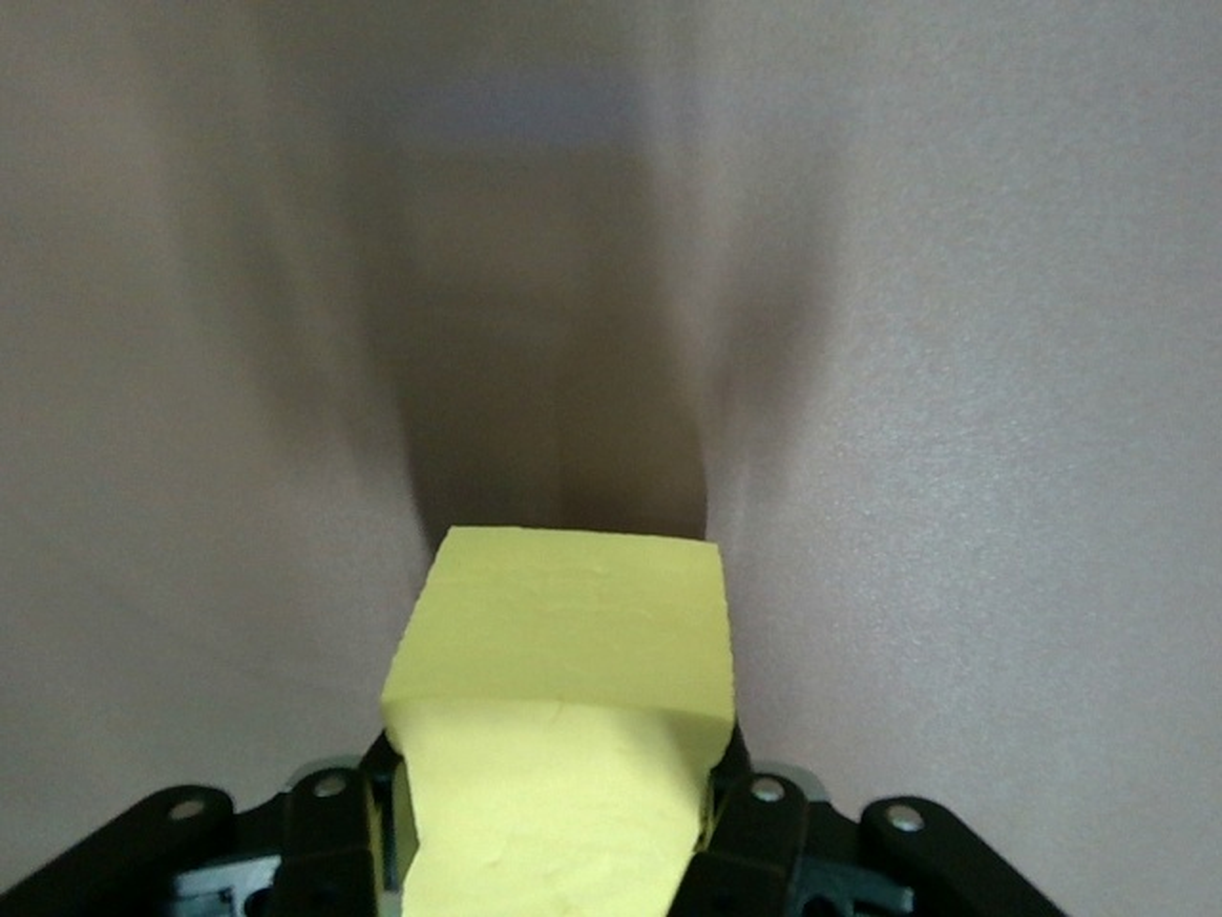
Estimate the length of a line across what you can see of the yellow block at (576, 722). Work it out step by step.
Actual span: about 5.7 cm
Edge pixels: (386, 722), (732, 722)
Apparent span = 732 - 386 = 346 px
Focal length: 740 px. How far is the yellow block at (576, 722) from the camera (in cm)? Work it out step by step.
Distance from the camera = focal length * actual span / apparent span = 740 * 5.7 / 346 = 12.2 cm
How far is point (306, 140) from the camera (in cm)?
15.8
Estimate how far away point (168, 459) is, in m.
0.202
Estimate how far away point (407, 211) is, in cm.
16.1
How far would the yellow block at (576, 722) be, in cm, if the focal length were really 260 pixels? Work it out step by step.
Distance from the camera = focal length * actual span / apparent span = 260 * 5.7 / 346 = 4.3 cm
